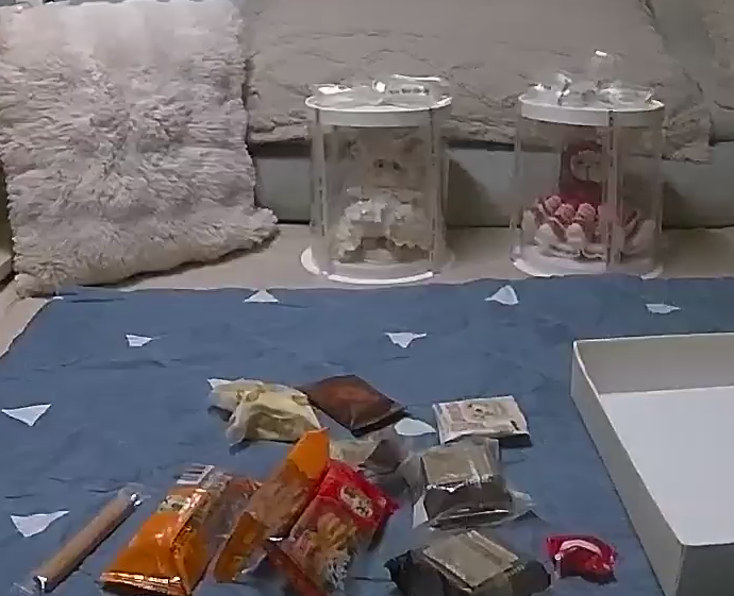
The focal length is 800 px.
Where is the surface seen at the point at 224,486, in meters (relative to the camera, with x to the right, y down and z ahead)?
(-0.099, 0.129, 0.535)

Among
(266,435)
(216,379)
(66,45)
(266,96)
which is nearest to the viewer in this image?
(266,435)

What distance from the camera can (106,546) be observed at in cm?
49.0

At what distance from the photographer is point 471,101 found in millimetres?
1135

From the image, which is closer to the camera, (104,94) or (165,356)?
(165,356)

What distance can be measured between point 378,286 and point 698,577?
2.038 ft

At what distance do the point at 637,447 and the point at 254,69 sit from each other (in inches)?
32.05

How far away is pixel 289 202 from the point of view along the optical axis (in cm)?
116.3

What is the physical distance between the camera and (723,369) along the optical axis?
2.189ft

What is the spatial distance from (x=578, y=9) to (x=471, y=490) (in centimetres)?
100.4

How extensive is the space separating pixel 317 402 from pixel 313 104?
17.37 inches

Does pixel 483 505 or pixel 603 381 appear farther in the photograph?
pixel 603 381

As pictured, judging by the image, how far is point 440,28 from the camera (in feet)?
3.911

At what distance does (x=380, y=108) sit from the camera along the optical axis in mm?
936

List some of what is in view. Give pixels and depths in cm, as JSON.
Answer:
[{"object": "brown stick", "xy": [88, 539], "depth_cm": 48.3}, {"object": "red packet", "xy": [331, 529], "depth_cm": 48.6}, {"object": "small red candy", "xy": [582, 557], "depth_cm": 46.8}, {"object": "fluffy white cushion", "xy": [119, 139], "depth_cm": 91.8}]

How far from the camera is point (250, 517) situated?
489 millimetres

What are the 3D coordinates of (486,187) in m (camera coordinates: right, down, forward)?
(0.172, -0.164, 1.146)

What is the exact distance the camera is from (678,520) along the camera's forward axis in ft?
1.657
